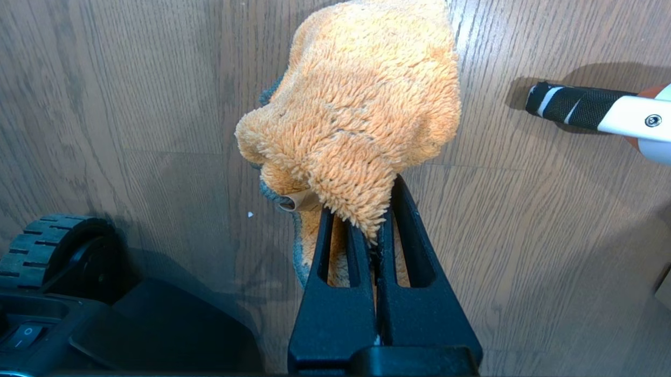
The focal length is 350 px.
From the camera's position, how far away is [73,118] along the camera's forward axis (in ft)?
1.338

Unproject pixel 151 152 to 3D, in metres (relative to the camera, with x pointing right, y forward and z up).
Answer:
(-0.224, 0.421, 0.044)

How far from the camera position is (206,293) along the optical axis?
49.8cm

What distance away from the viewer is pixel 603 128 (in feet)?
0.996

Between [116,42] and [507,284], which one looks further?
[507,284]

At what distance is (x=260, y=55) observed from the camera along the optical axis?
1.231ft

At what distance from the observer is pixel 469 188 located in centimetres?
43.2

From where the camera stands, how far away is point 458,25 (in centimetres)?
35.6

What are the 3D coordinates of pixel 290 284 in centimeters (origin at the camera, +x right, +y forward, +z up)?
(-6.4, 49.0, -13.6)

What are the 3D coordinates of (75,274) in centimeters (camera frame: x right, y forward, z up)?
(-29.2, 38.6, -9.7)

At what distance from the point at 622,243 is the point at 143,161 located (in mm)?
638

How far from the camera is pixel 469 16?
35.2 centimetres

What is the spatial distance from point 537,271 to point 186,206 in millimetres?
487

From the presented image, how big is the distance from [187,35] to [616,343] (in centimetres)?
74.3

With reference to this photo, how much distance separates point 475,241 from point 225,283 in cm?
34.9

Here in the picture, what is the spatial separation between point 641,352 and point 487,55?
54.6 cm

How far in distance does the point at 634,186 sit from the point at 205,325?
1.905 ft

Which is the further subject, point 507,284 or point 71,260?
point 507,284

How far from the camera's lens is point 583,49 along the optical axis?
36.1 cm

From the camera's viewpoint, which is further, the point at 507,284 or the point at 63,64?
the point at 507,284

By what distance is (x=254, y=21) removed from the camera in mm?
362
